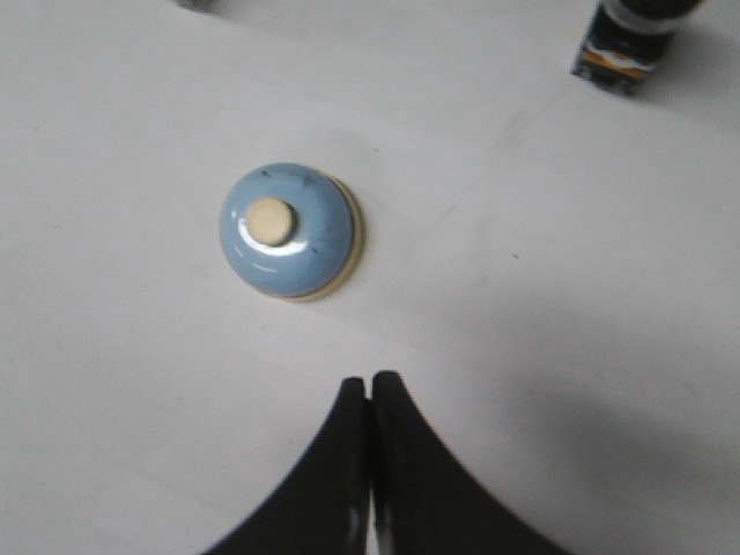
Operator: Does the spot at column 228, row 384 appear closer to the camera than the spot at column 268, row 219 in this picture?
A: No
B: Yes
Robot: A
